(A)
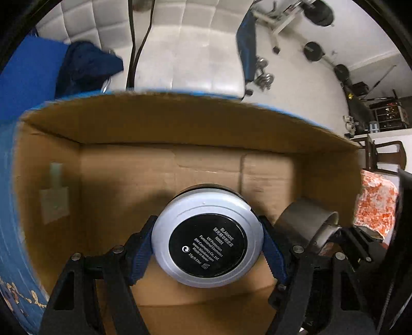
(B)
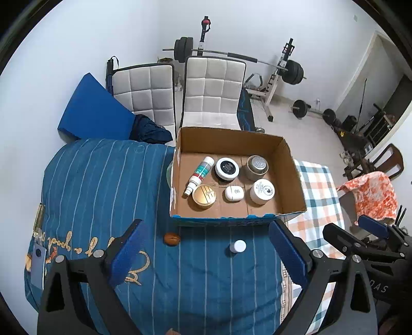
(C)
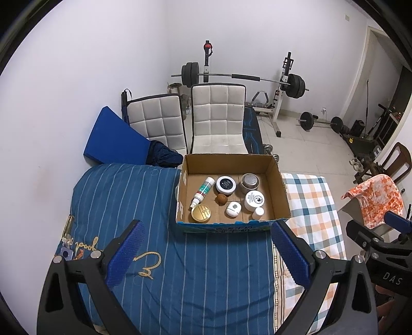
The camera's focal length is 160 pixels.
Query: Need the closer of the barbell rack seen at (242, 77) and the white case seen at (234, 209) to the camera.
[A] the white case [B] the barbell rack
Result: [A] the white case
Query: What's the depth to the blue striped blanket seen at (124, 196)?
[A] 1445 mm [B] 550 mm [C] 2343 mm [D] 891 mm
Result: [B] 550 mm
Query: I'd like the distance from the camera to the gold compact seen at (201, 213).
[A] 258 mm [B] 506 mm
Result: [B] 506 mm
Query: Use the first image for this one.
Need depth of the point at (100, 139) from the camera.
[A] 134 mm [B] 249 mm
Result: [A] 134 mm
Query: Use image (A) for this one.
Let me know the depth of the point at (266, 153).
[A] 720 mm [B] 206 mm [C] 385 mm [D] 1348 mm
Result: [B] 206 mm
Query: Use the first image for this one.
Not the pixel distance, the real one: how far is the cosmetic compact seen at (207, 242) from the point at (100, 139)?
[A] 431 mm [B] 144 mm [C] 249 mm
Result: [B] 144 mm
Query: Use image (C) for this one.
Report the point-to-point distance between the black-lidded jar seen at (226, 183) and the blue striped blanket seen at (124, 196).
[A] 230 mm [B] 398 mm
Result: [B] 398 mm
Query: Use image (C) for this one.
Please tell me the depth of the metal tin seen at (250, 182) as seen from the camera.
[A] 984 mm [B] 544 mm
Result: [B] 544 mm
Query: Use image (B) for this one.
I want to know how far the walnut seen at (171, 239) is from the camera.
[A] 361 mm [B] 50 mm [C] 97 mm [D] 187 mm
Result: [A] 361 mm
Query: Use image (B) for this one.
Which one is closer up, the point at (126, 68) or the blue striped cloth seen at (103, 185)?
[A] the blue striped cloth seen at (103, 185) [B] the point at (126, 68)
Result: [A] the blue striped cloth seen at (103, 185)
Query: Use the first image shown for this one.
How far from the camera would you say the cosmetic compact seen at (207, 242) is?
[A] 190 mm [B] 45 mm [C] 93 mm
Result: [C] 93 mm
